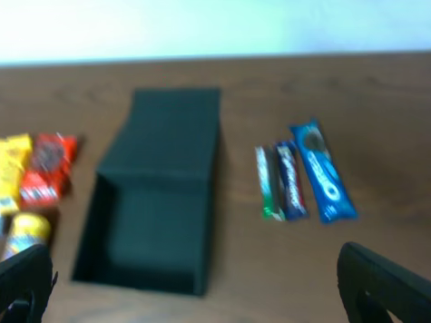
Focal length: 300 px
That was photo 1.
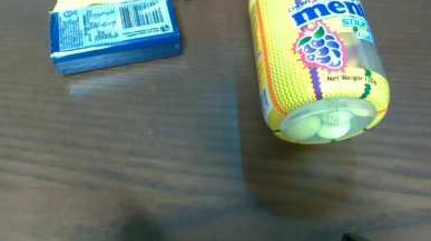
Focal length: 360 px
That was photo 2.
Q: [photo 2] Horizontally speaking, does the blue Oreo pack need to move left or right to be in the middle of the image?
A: Right
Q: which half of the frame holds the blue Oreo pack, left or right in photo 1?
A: Right
